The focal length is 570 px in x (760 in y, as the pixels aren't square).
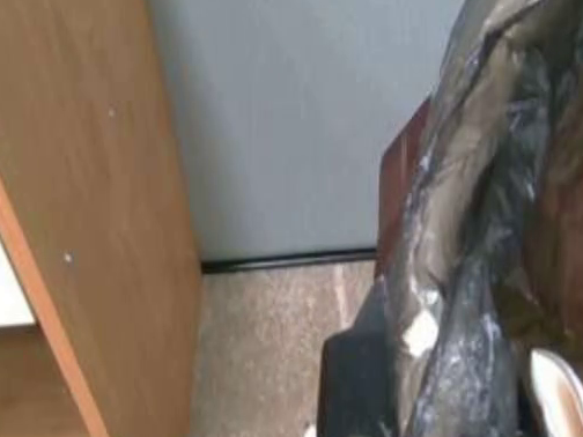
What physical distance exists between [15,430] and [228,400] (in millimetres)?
215

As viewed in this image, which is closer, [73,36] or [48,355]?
[73,36]

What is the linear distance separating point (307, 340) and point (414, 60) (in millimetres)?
270

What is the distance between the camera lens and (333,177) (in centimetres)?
69.5

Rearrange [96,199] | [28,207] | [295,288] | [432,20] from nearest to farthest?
[28,207] → [96,199] → [432,20] → [295,288]

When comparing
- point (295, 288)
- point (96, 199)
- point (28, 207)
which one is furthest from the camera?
point (295, 288)

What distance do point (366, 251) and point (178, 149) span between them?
0.263 meters

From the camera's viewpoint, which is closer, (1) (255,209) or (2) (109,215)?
(2) (109,215)

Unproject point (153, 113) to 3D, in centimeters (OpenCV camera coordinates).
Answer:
(-13.7, -7.8, 59.9)

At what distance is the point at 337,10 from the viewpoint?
574 millimetres

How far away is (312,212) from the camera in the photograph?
731 mm

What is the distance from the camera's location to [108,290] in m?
0.448

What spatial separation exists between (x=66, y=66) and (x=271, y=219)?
363mm

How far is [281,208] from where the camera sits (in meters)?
0.725

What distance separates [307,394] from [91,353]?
10.87 inches

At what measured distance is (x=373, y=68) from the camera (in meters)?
0.609

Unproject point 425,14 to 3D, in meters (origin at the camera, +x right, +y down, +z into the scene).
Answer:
(0.136, -0.153, 0.574)

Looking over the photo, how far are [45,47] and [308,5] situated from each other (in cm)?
27.0

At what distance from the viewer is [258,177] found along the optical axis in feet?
2.285

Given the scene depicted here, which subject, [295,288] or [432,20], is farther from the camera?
[295,288]

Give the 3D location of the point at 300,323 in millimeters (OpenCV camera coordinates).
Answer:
(12, 97, 692)

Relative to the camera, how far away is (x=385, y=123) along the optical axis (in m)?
0.648

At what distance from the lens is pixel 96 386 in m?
0.412
